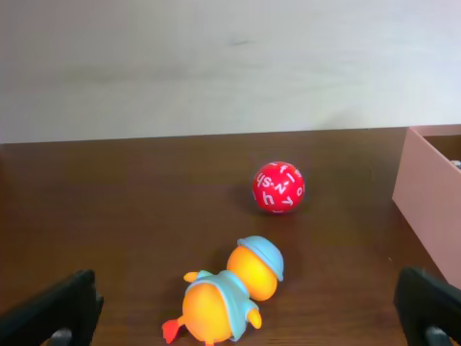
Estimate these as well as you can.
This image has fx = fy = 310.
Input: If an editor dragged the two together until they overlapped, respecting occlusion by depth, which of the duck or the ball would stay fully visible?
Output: the duck
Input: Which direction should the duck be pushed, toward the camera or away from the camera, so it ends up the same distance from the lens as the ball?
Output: away from the camera
